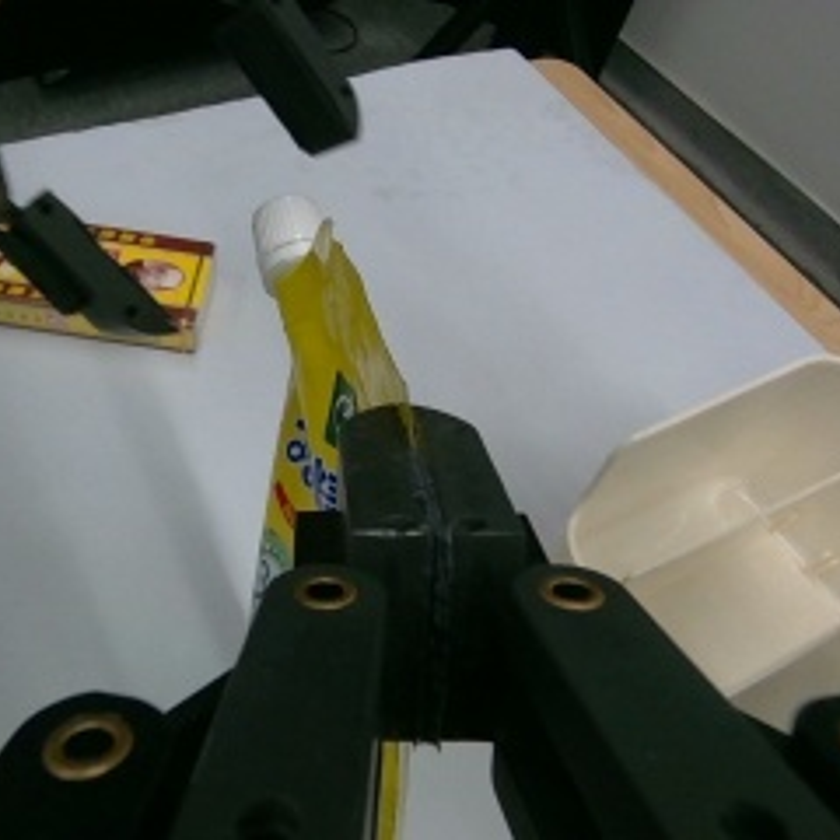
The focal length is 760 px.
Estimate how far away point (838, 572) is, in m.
0.338
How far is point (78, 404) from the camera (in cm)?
36.9
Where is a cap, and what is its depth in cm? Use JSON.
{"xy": [288, 229], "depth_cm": 19.5}
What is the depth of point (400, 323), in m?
0.419
